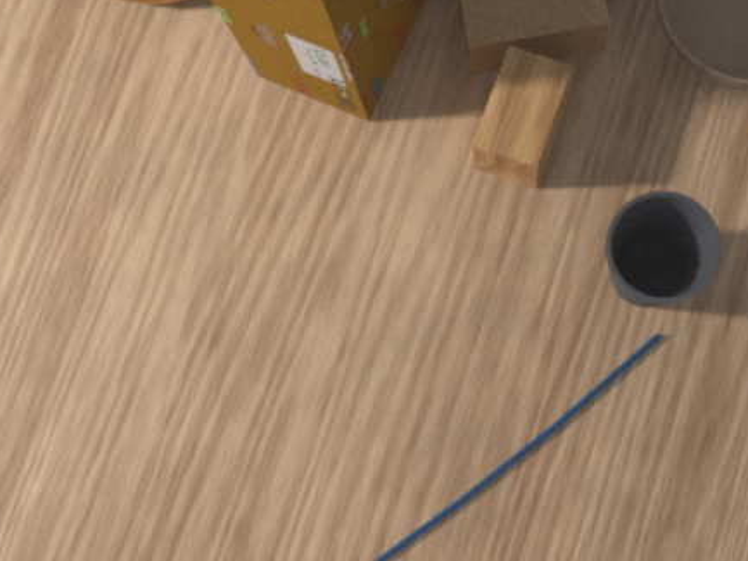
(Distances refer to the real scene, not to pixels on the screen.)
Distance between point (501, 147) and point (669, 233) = 120 mm
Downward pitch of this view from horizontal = 78°
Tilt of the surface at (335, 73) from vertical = 0°
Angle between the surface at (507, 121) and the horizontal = 0°
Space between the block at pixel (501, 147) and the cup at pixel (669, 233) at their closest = 61 mm
